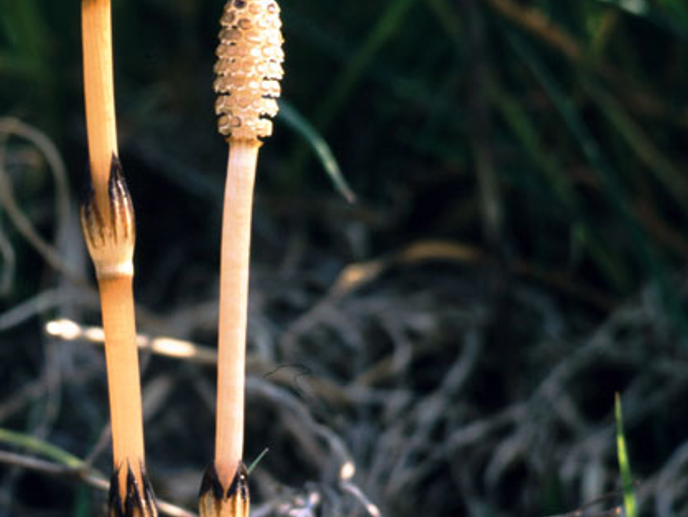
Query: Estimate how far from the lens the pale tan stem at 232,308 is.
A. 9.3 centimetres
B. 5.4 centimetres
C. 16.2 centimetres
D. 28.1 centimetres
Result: D
